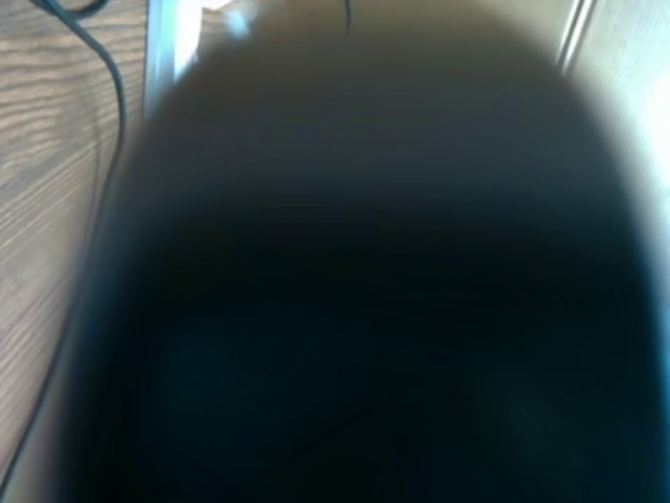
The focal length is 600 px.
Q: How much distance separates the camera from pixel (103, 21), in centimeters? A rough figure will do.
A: 39 cm.
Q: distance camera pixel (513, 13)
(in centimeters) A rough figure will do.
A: 82 cm.
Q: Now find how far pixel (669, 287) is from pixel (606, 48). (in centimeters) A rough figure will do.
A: 42 cm.
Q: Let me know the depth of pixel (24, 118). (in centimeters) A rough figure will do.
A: 33 cm.
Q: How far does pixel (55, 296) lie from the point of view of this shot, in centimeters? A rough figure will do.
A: 41 cm.
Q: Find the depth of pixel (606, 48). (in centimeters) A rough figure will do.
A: 82 cm.
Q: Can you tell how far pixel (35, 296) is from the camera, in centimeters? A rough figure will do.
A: 39 cm.
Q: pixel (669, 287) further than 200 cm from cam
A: No.
